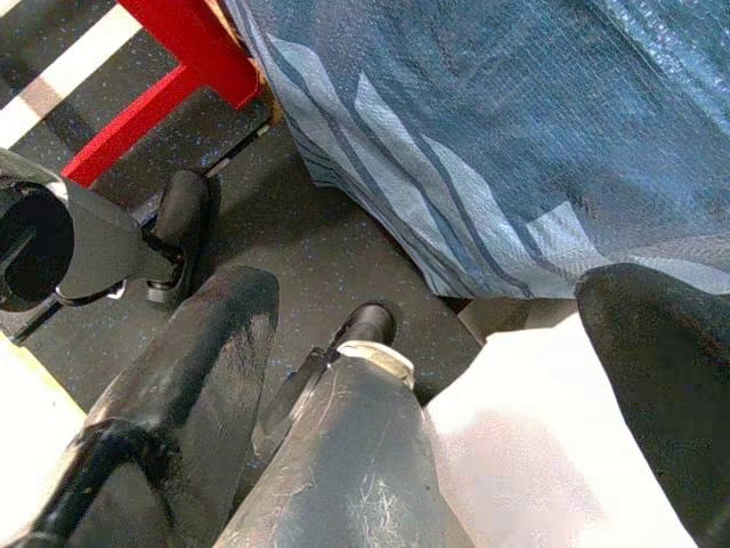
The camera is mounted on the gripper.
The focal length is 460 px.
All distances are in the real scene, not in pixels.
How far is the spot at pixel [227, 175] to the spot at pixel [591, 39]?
22.6 inches.
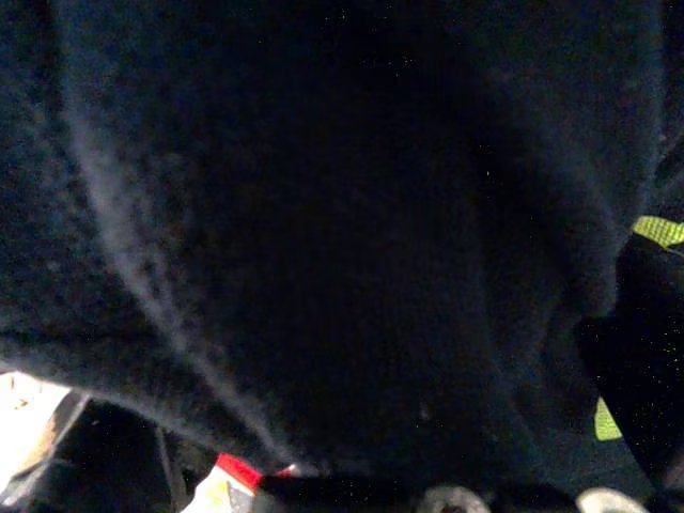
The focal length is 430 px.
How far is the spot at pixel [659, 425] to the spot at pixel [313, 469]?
2.1 inches.
